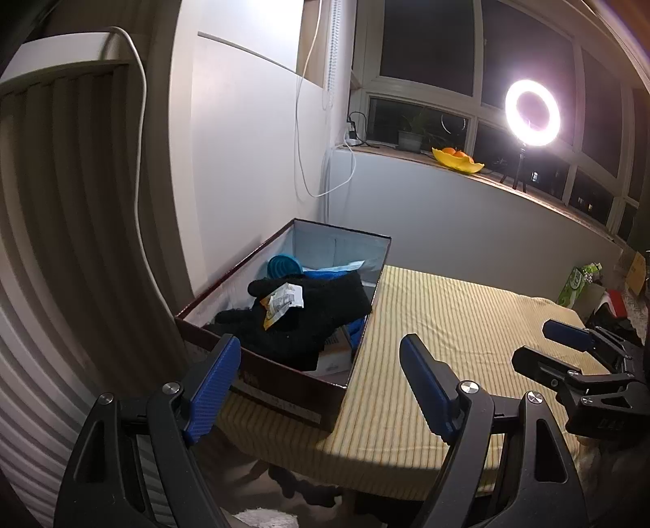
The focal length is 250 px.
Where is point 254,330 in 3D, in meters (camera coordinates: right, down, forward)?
(-0.070, 0.066, 0.257)

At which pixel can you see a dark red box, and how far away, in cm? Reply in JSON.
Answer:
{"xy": [284, 400], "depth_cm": 22.0}

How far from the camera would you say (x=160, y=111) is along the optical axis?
0.16 m

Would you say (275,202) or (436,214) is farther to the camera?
(436,214)

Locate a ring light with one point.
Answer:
(532, 113)

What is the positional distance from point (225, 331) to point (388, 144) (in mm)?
1430

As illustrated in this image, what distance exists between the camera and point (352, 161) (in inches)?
29.90

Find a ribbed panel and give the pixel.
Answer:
(61,243)

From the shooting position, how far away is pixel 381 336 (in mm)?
355

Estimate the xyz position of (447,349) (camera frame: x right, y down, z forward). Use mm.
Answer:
(194, 122, 330)

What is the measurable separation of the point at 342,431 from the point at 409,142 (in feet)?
4.50

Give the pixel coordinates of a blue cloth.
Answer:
(325,275)

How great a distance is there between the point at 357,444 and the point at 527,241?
3.039ft

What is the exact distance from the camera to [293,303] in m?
0.25

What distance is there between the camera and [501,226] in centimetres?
70.6

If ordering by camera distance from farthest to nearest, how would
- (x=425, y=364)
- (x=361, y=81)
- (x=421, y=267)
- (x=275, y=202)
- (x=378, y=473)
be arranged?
(x=361, y=81) > (x=421, y=267) > (x=275, y=202) > (x=378, y=473) > (x=425, y=364)

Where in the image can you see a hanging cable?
(297, 135)

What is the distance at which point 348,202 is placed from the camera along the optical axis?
0.83m

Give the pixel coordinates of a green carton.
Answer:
[579, 284]

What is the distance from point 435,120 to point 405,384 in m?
1.47

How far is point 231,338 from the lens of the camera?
10.4 centimetres

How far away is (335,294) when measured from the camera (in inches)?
10.29

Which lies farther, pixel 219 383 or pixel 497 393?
pixel 497 393
